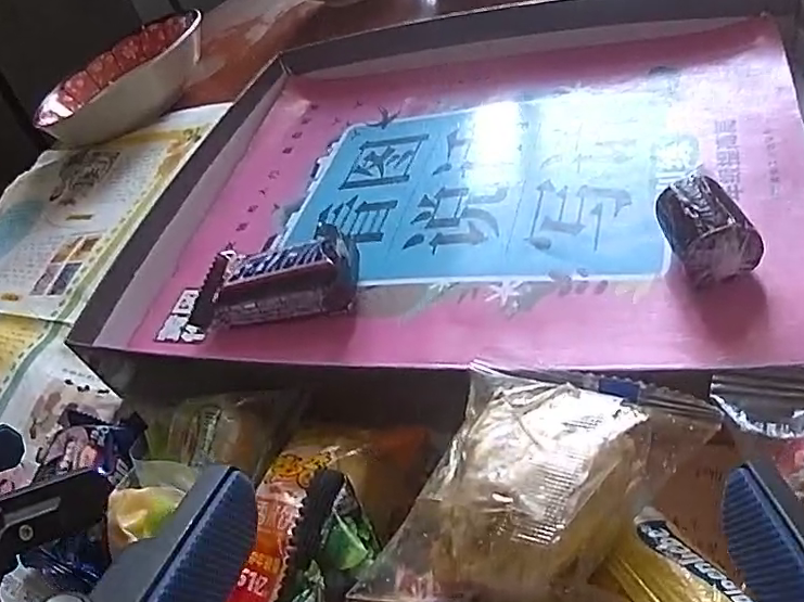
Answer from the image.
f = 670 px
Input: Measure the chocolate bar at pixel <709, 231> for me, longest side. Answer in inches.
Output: 1.4 inches
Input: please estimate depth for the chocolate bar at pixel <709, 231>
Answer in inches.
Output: 7.5 inches
